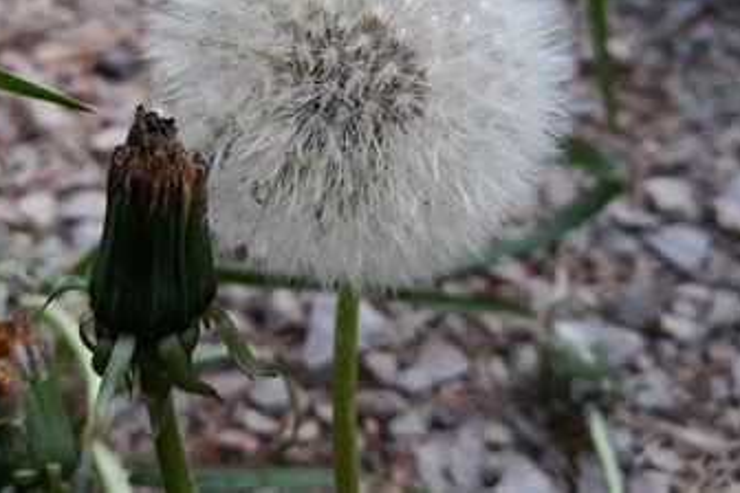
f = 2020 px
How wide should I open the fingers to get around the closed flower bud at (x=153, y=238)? I'd say 1.1 cm.
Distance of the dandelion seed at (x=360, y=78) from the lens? 21.7 cm.
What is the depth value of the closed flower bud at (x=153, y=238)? Depth: 20.3 cm.
